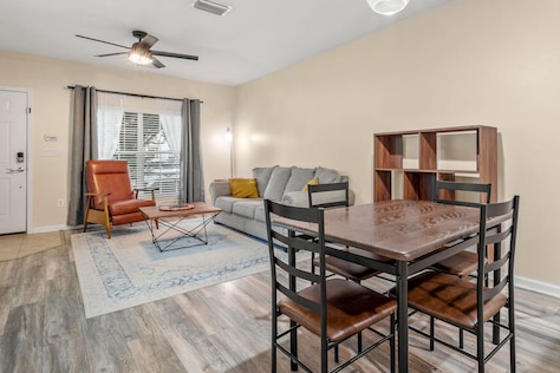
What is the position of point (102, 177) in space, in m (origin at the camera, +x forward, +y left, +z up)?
(5.16, 2.66, 0.16)

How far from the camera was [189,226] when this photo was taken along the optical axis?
17.4 feet

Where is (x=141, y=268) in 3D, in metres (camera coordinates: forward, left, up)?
(3.46, 1.37, -0.81)

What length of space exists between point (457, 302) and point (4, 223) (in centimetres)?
599

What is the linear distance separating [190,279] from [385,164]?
2278 millimetres

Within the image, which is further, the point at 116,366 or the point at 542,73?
the point at 542,73

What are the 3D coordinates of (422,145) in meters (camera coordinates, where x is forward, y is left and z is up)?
(2.88, -1.37, 0.39)

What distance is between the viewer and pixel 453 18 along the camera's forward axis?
2.82m

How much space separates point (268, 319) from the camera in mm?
2319

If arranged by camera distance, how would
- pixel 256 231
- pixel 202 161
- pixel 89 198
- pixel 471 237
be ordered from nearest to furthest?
pixel 471 237
pixel 256 231
pixel 89 198
pixel 202 161

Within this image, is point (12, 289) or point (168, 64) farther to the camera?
point (168, 64)

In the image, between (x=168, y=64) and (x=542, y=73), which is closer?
(x=542, y=73)

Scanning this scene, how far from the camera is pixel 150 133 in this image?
6100 millimetres

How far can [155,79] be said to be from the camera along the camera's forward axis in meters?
5.94

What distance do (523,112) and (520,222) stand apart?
0.95m

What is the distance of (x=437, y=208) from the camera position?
7.09 ft

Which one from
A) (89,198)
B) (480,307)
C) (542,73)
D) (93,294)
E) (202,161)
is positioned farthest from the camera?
(202,161)

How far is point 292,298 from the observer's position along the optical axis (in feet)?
4.82

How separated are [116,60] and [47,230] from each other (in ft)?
9.23

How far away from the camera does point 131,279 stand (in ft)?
10.4

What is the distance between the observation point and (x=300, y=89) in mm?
4946

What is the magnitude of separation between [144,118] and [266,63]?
2528mm

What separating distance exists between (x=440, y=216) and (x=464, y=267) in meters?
0.32
